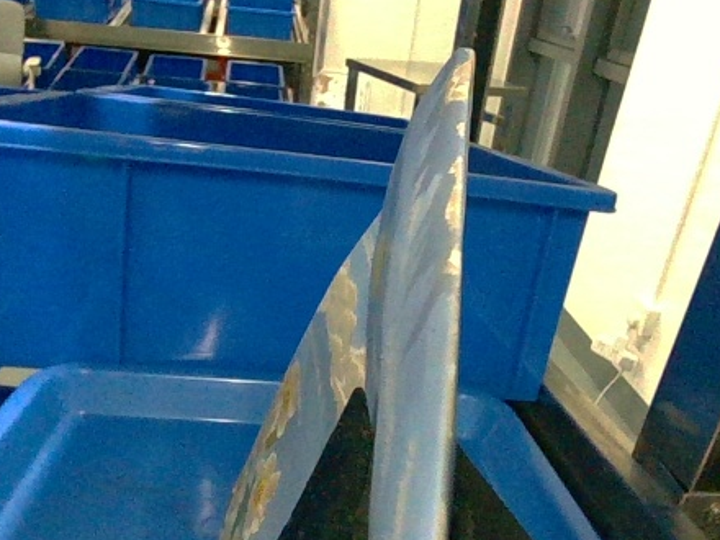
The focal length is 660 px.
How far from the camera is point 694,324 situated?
1.301 feet

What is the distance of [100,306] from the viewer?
0.427m

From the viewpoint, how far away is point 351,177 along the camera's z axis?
0.413 meters

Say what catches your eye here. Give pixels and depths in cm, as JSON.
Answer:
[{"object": "flowered panel", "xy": [419, 308], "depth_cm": 8.3}, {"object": "blue tray", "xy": [54, 503], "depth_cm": 35.5}]

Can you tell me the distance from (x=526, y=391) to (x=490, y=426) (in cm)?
5.4

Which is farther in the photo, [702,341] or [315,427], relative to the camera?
[702,341]

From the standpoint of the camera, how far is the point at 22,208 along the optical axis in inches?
15.70

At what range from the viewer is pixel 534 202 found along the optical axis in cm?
43.9

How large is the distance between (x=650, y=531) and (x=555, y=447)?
0.362ft

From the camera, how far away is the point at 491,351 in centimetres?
48.5

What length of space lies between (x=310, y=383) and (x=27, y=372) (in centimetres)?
37.7

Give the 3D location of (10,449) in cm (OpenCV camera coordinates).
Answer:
(-19.7, 10.1, 36.1)

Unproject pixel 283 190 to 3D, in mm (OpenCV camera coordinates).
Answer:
(-49, -51, 415)

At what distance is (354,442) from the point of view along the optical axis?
0.081 m

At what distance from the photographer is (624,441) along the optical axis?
1.506 feet

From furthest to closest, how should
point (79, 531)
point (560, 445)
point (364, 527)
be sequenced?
1. point (560, 445)
2. point (79, 531)
3. point (364, 527)

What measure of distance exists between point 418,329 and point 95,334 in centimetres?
39.8

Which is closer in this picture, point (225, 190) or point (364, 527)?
point (364, 527)
